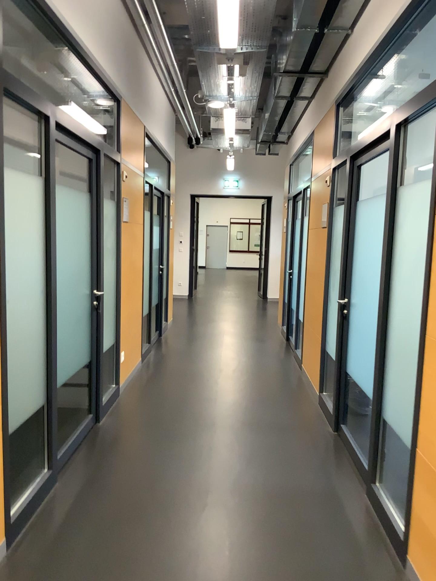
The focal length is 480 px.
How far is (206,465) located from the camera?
10.1 feet

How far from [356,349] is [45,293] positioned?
1.98m

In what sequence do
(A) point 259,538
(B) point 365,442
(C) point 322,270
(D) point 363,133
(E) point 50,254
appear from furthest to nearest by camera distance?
1. (C) point 322,270
2. (D) point 363,133
3. (B) point 365,442
4. (E) point 50,254
5. (A) point 259,538

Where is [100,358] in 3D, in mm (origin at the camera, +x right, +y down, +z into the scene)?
(-905, 531, 3686)

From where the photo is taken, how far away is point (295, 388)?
4715 mm

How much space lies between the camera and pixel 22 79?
7.36ft

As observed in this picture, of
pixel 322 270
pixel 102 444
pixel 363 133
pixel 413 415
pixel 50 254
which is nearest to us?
pixel 413 415

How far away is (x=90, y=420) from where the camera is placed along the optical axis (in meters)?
3.58

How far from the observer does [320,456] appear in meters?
3.26

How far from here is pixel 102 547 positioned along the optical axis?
2.26 m

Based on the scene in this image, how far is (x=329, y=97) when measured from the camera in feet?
13.4

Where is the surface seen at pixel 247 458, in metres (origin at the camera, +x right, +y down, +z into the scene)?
(0.19, 1.12, 3.20)

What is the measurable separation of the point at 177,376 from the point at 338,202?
7.81 ft

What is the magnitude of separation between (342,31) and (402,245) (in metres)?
1.91

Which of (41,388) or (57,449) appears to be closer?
(41,388)

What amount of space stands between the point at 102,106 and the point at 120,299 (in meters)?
1.64

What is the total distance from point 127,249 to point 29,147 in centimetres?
221

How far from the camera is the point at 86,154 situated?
329 centimetres

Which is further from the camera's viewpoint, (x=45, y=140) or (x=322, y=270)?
(x=322, y=270)

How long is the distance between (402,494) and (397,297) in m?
0.95

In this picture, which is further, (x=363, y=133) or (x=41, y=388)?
(x=363, y=133)

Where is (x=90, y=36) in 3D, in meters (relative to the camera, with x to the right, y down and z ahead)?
(-0.88, -1.74, 3.34)

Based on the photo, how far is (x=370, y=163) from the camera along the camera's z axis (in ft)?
10.0
